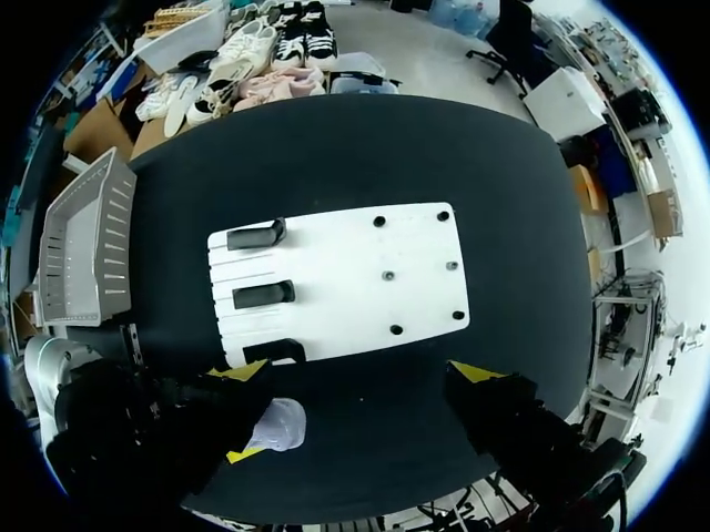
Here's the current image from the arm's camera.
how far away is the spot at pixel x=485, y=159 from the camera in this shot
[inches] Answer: 11.4 in.
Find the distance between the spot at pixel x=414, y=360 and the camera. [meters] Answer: 0.267 m.
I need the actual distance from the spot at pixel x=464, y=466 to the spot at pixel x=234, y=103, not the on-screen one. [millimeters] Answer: 1017 mm.
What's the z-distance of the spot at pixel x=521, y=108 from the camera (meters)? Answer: 1.247 m.
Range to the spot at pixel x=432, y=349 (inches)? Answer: 10.6 in.
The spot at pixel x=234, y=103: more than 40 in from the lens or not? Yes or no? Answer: No.
